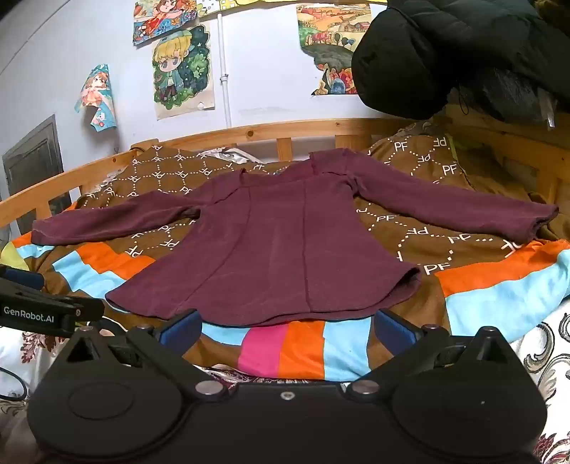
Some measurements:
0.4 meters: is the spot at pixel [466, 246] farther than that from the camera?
no

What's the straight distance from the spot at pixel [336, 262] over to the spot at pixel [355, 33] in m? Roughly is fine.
It's about 0.82 meters.

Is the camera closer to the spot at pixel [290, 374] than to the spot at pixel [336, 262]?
yes

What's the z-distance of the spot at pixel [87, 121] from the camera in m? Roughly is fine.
Maybe 0.87 meters.

